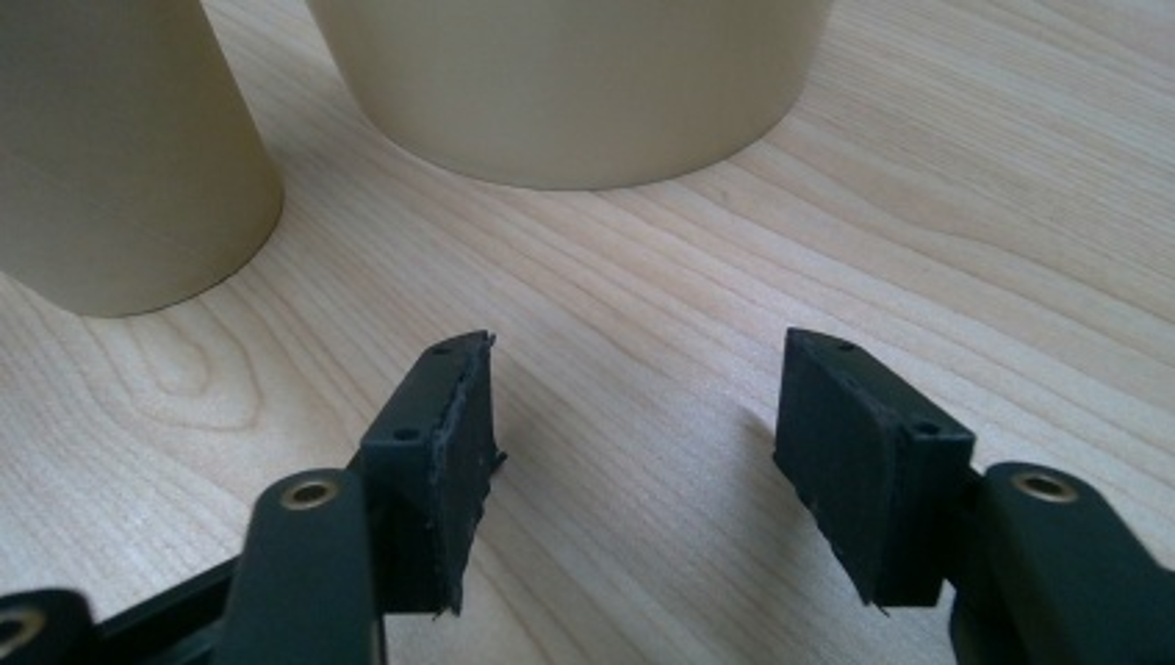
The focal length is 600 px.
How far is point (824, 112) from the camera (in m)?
0.158
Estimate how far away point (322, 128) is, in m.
0.154
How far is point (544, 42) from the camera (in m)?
0.112
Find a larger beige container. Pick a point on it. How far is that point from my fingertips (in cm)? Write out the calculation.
Where the fingertips would meet: pixel (634, 367), depth: about 11.2 cm
Larger beige container: pixel (544, 92), depth: about 12.1 cm
Forward = object depth - fingertip depth = 12.1 - 11.2 = 0.9 cm
Right of the fingertips: about -1.7 cm
Down from the fingertips: about -5.5 cm
Distance = sqrt(forward^2 + right^2 + down^2) = sqrt(0.9^2 + (-1.7)^2 + (-5.5)^2) = 5.8 cm
